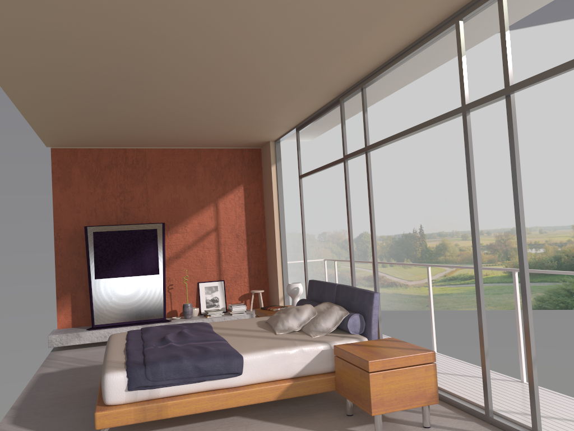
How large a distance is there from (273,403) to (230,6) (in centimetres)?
333

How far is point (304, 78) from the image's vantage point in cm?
529

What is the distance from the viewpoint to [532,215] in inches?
876

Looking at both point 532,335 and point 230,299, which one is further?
point 230,299

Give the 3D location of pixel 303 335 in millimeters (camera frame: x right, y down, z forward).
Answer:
(153, 1113, 4603)

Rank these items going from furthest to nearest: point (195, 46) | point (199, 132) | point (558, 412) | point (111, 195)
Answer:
point (111, 195) → point (199, 132) → point (195, 46) → point (558, 412)

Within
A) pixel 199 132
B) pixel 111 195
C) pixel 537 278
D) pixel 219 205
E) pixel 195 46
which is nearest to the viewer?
pixel 195 46

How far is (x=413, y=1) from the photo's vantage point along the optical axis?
12.0 feet

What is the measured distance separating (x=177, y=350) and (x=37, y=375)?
2.97 meters

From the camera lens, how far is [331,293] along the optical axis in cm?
539

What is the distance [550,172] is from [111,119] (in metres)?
20.9

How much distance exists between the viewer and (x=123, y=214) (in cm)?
824

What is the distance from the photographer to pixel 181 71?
15.9 ft

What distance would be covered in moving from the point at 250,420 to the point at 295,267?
72.9ft

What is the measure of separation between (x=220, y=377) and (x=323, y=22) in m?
2.91

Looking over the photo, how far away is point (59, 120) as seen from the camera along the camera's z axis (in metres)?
6.40

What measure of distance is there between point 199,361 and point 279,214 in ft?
15.6

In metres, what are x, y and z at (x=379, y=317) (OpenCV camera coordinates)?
(1.01, 1.10, 5.39)

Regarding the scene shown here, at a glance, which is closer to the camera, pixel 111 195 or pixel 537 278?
pixel 111 195

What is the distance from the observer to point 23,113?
5.94 meters

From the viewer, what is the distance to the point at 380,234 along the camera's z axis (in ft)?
81.0

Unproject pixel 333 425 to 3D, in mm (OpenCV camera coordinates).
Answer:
(361, 1638, 3880)

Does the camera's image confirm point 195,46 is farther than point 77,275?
No
